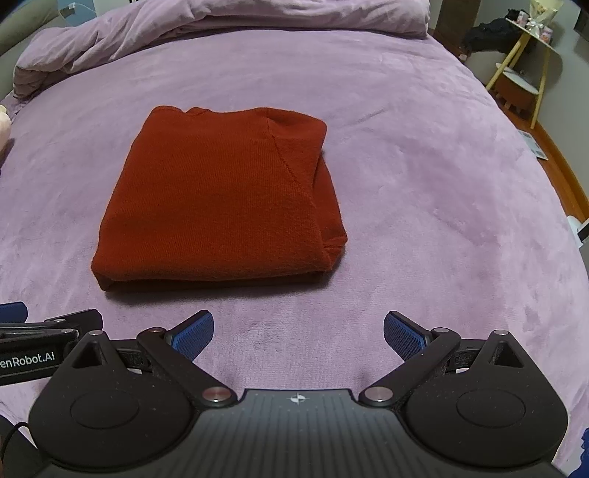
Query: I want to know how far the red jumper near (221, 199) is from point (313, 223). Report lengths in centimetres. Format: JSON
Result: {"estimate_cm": 8.0}
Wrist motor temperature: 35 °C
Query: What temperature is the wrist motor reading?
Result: The wrist motor is reading 35 °C.
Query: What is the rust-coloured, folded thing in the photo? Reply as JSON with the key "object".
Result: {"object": "folded knit garment or cloth"}
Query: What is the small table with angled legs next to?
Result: It is next to the wall, in the top right corner of the view.
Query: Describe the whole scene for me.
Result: A robot's two-fingered gripper is held over a bed with pale purple bedding. A folded reddish-brown knitted item lies on the bed, and more purple bedding is bunched up at the far side. A small table and part of a wooden floor can be seen at the top right.
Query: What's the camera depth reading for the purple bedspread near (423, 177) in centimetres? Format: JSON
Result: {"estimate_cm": 31.8}
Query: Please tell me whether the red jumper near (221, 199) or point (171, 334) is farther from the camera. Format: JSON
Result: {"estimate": "red jumper near (221, 199)"}
